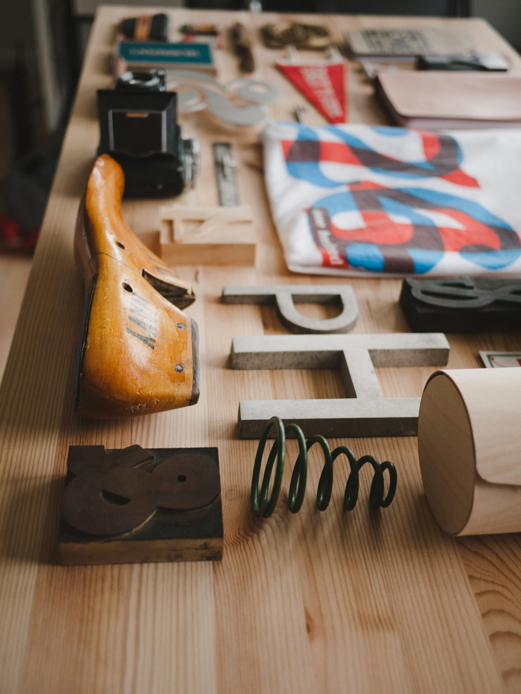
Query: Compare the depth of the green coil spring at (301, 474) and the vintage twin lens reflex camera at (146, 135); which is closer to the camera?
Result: the green coil spring
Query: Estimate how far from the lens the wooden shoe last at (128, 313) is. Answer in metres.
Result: approximately 0.670 metres
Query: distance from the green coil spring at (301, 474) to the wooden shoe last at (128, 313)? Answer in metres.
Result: approximately 0.173 metres
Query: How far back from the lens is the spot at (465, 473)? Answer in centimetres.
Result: approximately 60.7 centimetres
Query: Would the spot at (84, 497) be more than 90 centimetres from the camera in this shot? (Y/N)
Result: N
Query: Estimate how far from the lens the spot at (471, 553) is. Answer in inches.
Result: approximately 25.0 inches
